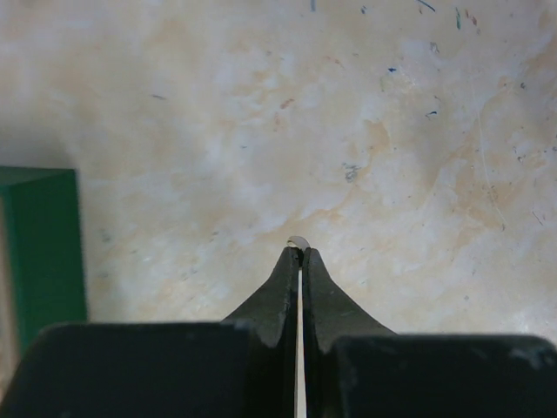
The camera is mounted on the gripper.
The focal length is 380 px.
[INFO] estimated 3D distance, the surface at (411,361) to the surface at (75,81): 240 millimeters.
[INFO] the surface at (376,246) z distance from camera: 230 millimeters.
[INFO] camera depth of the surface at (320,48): 207 millimeters.
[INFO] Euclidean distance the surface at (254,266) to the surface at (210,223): 38 millimeters.
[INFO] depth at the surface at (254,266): 237 millimeters.
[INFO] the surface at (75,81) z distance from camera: 218 millimeters.
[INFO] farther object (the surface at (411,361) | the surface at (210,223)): The surface at (210,223).
